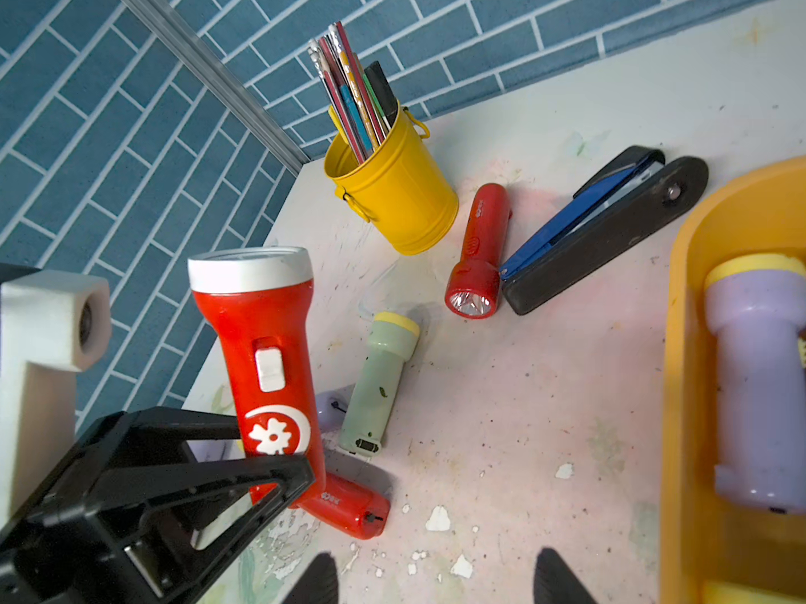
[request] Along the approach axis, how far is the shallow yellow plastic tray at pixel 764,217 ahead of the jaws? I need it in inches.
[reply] 6.3 inches.
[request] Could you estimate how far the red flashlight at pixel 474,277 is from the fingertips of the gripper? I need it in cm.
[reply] 25.5 centimeters.
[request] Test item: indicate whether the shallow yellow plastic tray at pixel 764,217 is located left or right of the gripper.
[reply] Right.
